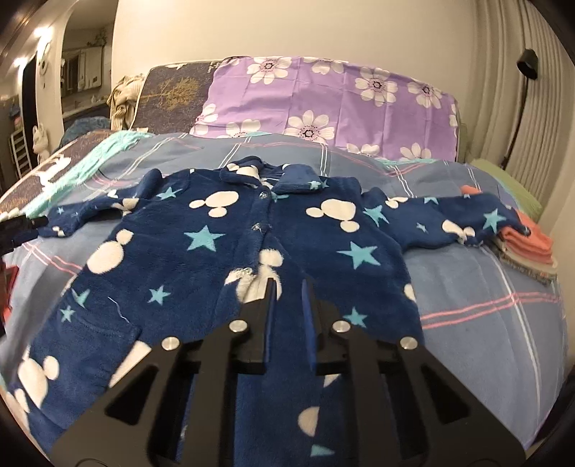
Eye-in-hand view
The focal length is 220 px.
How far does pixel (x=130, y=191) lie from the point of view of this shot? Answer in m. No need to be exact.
0.36 m
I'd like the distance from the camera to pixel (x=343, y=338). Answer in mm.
69 mm
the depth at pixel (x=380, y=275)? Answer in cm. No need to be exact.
24 cm
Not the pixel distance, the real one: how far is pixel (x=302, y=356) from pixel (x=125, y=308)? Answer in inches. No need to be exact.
7 in
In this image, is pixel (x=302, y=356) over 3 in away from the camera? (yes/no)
yes
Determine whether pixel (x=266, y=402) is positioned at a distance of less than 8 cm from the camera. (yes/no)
no
